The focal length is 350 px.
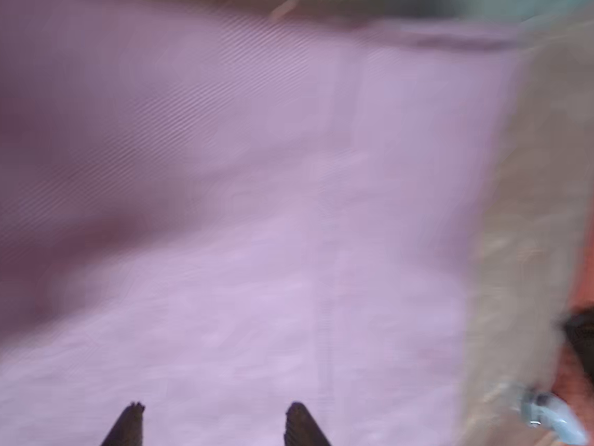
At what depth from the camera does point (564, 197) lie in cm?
43.3

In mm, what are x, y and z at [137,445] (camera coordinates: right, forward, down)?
(-39, 79, 51)

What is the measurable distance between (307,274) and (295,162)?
0.046 meters

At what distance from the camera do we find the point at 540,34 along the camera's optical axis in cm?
32.4

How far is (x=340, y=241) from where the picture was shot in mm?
168

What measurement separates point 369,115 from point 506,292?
0.966ft

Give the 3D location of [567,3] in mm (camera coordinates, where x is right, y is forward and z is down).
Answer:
(209, 342, -164)

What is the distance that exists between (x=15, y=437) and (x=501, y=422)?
501 millimetres

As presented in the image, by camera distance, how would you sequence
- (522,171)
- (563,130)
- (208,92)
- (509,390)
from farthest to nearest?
(509,390) > (563,130) > (522,171) > (208,92)

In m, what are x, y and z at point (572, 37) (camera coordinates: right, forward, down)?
(0.224, 0.361, -0.147)

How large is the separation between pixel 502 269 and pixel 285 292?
293mm

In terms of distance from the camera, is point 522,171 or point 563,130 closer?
point 522,171

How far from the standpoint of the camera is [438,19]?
0.228 meters

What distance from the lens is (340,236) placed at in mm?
168

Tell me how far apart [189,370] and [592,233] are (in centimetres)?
59.9

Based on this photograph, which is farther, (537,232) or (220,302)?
(537,232)

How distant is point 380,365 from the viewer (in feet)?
0.727

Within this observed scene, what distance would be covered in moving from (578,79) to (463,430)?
328 millimetres

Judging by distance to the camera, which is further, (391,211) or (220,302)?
(391,211)

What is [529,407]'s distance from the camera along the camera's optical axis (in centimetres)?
49.6

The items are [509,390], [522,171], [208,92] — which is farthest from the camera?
[509,390]

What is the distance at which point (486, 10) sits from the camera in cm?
26.3

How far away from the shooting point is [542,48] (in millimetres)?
331
